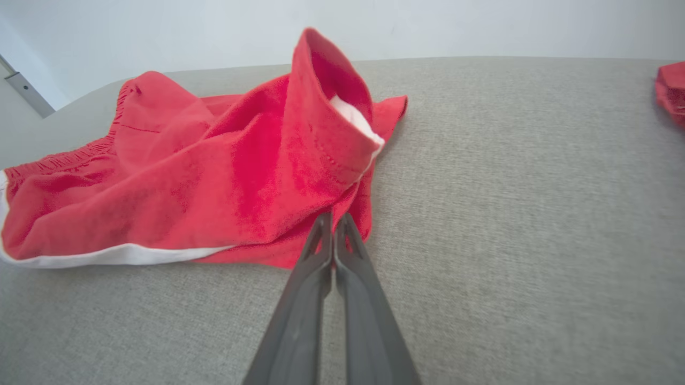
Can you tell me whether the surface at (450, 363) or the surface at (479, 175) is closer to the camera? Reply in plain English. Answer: Closer: the surface at (450, 363)
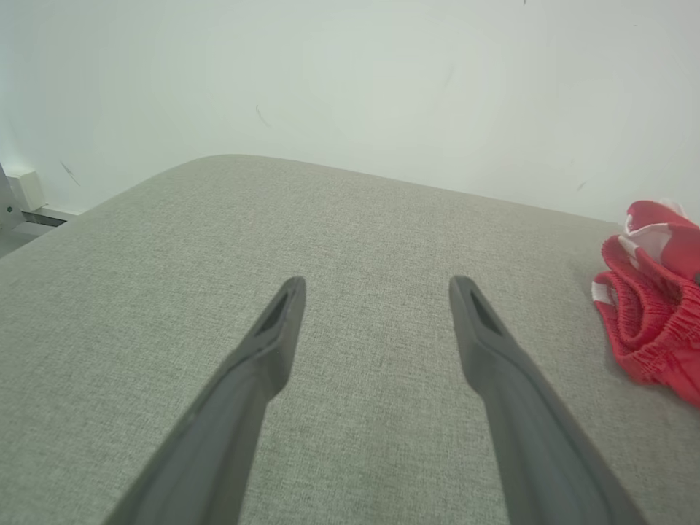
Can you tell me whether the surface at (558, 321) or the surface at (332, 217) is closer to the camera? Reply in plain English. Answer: Closer: the surface at (558, 321)
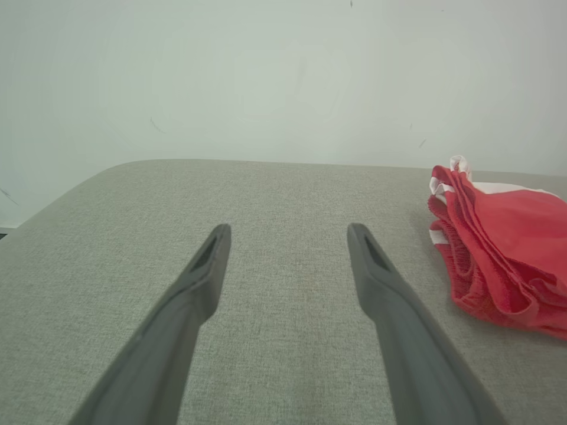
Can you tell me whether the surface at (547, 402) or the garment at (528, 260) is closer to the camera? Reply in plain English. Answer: Closer: the surface at (547, 402)
